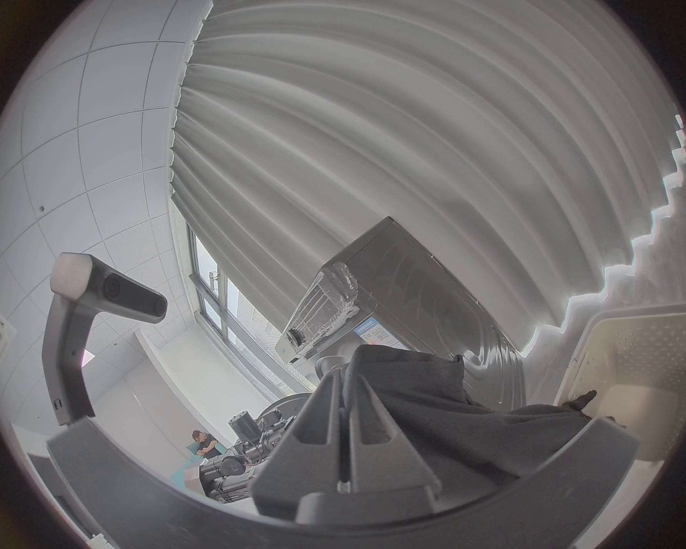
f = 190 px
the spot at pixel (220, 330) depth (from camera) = 3.4 m
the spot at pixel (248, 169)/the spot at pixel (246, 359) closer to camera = the spot at pixel (248, 169)
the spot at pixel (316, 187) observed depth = 0.8 m
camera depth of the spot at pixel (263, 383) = 3.3 m
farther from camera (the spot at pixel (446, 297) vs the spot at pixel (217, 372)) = the spot at pixel (217, 372)
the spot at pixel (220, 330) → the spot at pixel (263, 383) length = 1.5 m
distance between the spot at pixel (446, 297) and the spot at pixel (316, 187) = 0.7 m
